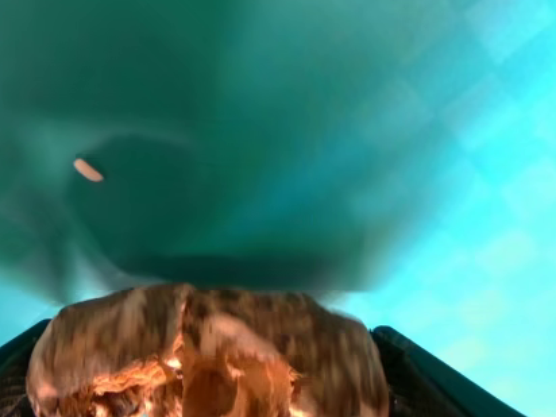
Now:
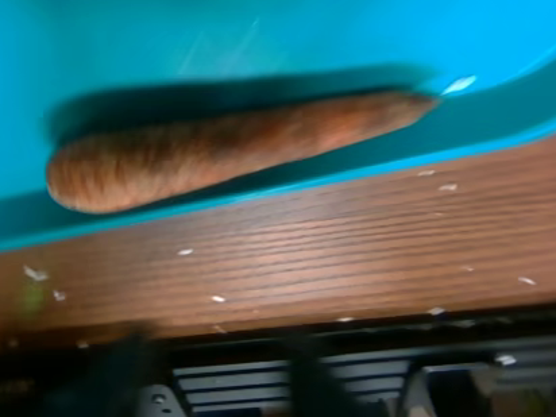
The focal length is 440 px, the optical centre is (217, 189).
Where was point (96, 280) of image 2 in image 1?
out of view
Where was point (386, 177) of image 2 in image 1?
out of view
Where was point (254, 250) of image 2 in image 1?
out of view
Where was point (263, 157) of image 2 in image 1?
out of view
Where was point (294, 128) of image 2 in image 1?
out of view
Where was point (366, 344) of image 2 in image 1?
out of view
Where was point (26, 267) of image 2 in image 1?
out of view
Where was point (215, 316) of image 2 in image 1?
out of view
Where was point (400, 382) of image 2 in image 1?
out of view
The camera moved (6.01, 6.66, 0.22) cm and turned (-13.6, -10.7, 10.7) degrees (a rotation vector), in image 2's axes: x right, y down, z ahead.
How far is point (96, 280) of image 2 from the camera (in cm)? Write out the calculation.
Match in image 1: out of view, so can't triangulate
Depth ~ 21.1 cm
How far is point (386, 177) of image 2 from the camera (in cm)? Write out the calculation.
Match in image 1: out of view, so can't triangulate
Depth ~ 16.6 cm
